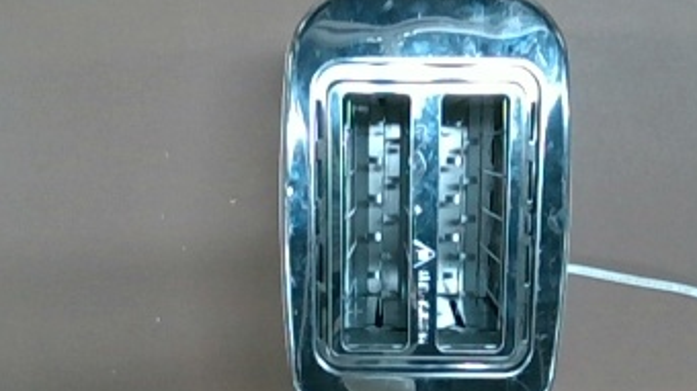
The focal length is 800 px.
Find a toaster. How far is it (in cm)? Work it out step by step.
Pixel: (429, 261)
Edges: (281, 211), (566, 211)
Apparent span = 566 − 281 = 285 px
Physical span ≈ 15.4 cm
Depth = focal length × physical span / apparent span = 800 × 15.4 / 285 = 43.2 cm
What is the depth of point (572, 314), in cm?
62.2
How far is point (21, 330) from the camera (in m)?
0.626
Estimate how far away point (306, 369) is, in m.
0.443
